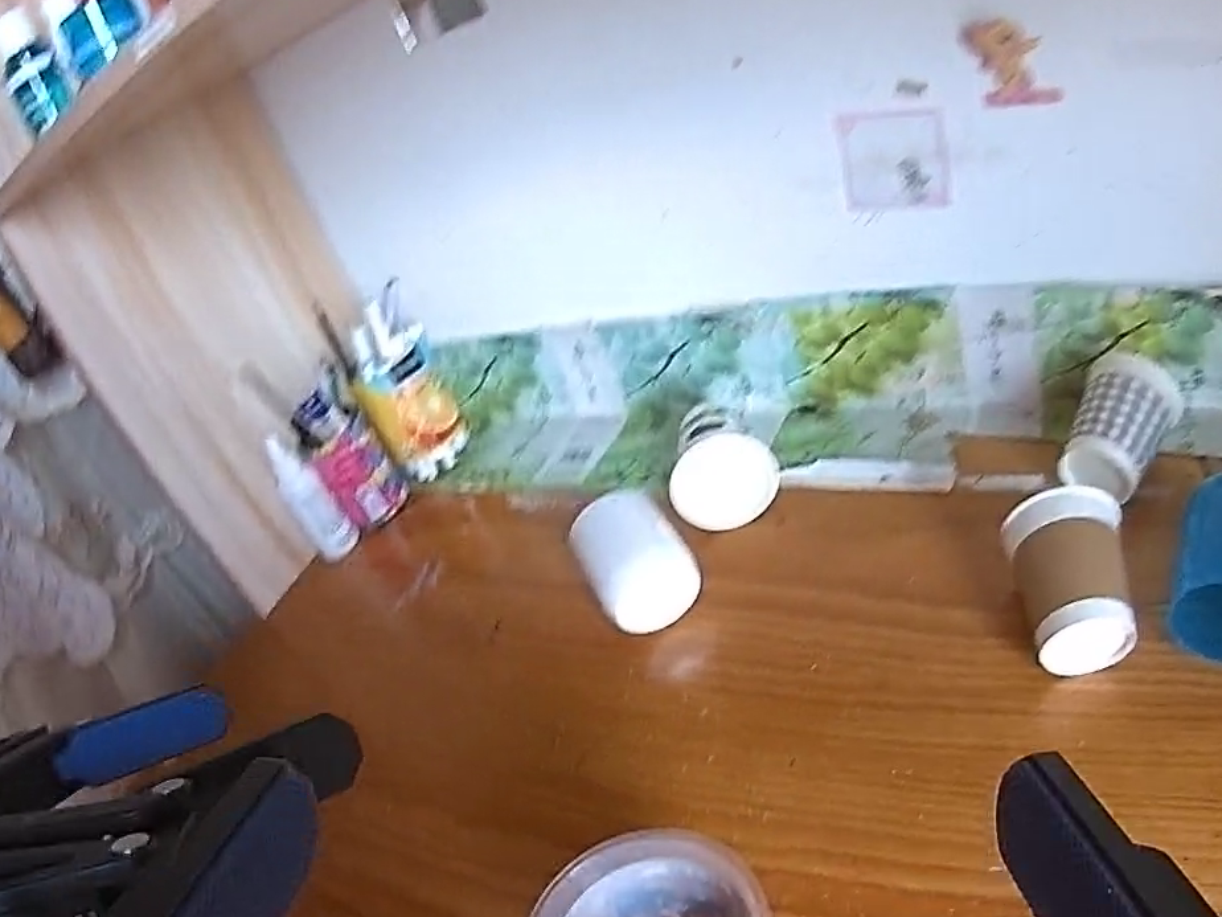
How much jaw opening does the white plastic cup seen at [636, 561] require?
(a) 6 cm (b) 4 cm
Answer: (a) 6 cm
What is the distance between the camera and the white plastic cup seen at [636, 561]?
(a) 51 cm (b) 101 cm (c) 197 cm
Answer: (a) 51 cm
